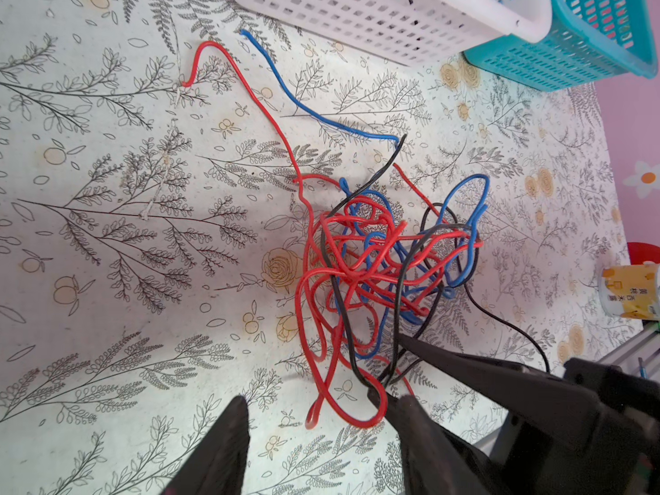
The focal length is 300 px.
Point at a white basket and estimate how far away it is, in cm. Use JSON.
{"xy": [396, 7], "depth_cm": 20.1}
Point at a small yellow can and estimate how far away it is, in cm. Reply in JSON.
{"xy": [637, 288], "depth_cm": 41.1}
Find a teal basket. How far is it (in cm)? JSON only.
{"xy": [598, 42], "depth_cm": 27.9}
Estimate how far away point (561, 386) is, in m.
0.12
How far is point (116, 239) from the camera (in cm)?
16.9
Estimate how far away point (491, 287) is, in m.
0.33
